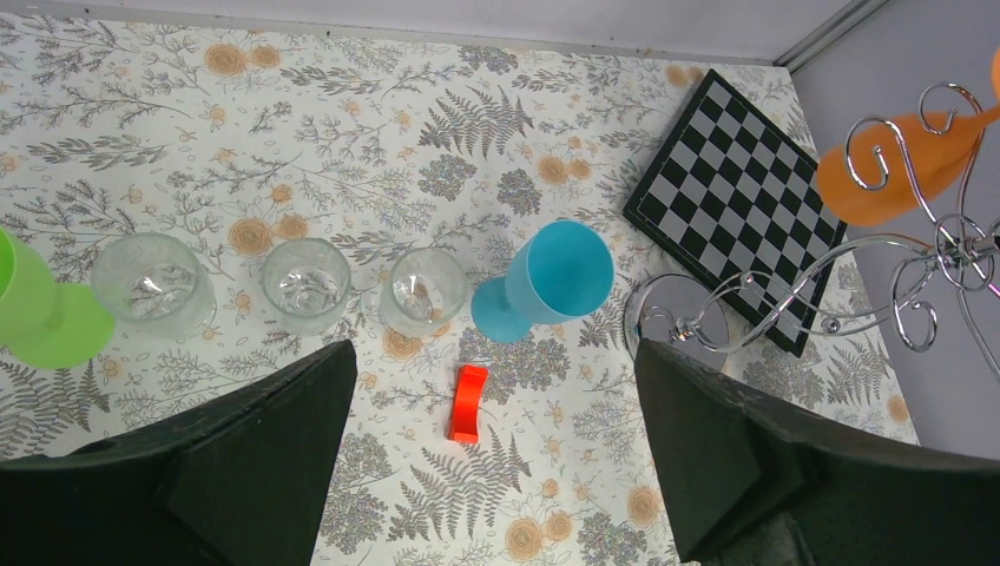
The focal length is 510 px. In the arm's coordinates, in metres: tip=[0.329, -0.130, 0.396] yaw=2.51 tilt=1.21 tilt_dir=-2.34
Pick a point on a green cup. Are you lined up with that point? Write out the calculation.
Green cup: pixel (46, 300)
Spot straight below the gripper: (364, 421)
Gap right in the image ≈ -0.228 m
Gap up in the image ≈ 0.068 m
Image right, in the arm's axes = (cos(yaw), sin(yaw)) = (cos(2.51), sin(2.51)) = (-0.807, 0.590)
Image up, in the arm's axes = (-sin(yaw), cos(yaw)) = (-0.590, -0.807)
Move = gap right · image right + gap up · image up = -0.228 · (-0.807, 0.590) + 0.068 · (-0.590, -0.807) = (0.144, -0.189) m
New position = tip + move = (0.329, -0.130) + (0.144, -0.189) = (0.473, -0.319) m
Length of the move = √(0.144² + (-0.189)²) = 0.238 m
Lined up (within 0.02 m)? 0.238 ≥ 0.02, so no
